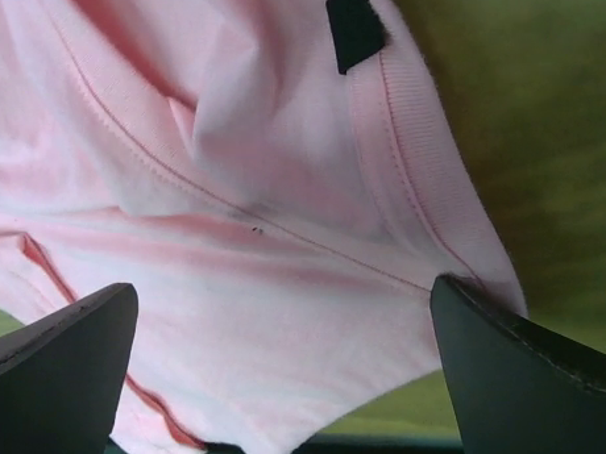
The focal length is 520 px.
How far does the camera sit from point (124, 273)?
201mm

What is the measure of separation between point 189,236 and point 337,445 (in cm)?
10.9

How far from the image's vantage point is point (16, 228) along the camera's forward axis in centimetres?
21.7

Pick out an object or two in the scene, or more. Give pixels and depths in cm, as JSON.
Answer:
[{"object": "pink cloth", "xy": [208, 170], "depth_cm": 15.4}]

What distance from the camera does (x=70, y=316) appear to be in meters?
0.113

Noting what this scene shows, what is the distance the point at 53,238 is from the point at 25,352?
127 millimetres

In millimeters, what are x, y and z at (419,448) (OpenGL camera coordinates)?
(43, -83, -194)

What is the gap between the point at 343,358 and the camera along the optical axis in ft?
0.585

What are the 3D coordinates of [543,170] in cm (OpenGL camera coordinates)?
(5.4, 1.3, -11.7)

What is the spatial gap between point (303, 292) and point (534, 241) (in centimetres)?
7.3

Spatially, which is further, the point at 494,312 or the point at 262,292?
the point at 262,292

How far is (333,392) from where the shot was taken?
0.620ft

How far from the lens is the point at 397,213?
0.449 feet

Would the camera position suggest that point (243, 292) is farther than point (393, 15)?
Yes

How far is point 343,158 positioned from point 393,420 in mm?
105

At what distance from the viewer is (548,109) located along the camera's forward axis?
11.0 cm

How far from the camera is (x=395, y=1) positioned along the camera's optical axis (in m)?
0.111

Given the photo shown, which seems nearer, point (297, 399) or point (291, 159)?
point (291, 159)
